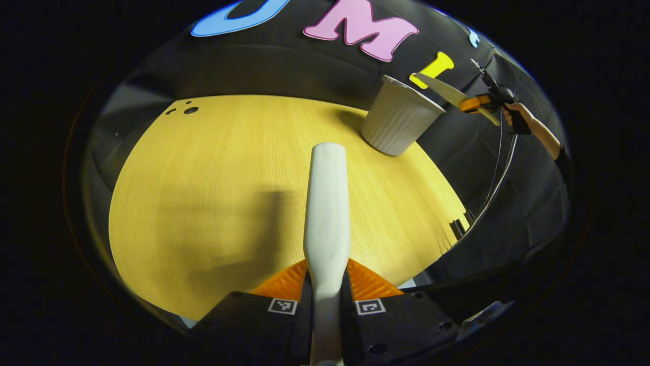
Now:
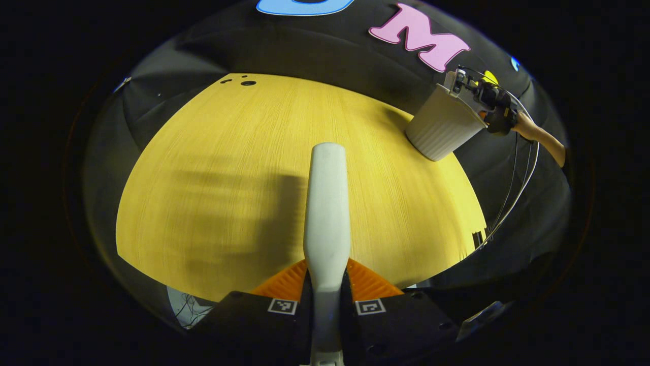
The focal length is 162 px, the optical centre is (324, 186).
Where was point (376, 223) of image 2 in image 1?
hidden
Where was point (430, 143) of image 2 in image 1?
[388, 137]
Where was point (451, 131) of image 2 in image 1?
[409, 122]
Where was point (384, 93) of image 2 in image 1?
[332, 94]
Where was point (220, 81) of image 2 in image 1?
[166, 112]
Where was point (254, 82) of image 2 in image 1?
[196, 108]
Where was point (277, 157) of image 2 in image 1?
[218, 189]
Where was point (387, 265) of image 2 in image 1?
hidden
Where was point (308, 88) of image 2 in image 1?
[251, 104]
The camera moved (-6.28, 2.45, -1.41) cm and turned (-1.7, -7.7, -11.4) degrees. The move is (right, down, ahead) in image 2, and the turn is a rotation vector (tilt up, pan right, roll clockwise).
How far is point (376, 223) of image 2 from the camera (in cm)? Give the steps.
Match in image 1: hidden, so can't triangulate
Depth by eye ≈ 26.9 cm
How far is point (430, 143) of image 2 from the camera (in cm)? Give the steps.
Match in image 1: (388, 137)
Lens distortion: too large to triangulate
Depth by eye ≈ 42.6 cm
